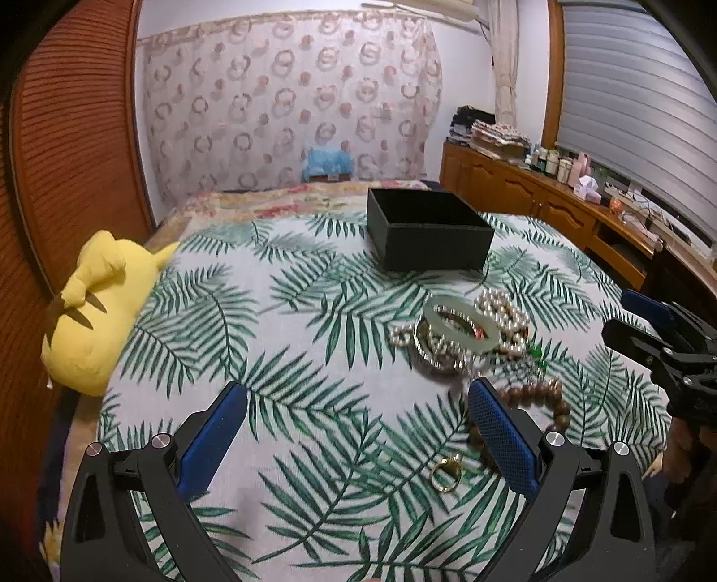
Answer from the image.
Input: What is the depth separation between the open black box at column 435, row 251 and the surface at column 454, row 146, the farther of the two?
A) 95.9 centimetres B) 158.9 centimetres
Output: B
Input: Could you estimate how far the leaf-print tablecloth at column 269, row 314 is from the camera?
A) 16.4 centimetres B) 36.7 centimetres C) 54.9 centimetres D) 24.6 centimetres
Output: D
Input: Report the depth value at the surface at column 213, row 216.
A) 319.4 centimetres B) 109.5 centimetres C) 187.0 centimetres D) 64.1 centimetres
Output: B
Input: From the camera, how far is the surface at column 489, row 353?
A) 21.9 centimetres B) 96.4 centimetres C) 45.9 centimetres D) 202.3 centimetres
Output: A
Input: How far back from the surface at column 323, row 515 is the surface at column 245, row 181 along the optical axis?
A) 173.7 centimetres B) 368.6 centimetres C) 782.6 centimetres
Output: A
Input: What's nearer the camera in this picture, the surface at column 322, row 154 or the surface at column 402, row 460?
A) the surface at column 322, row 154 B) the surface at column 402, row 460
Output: B
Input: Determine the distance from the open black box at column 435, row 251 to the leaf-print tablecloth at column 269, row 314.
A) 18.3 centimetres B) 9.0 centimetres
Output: A
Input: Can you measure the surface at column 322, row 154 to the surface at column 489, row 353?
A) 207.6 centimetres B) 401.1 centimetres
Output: A
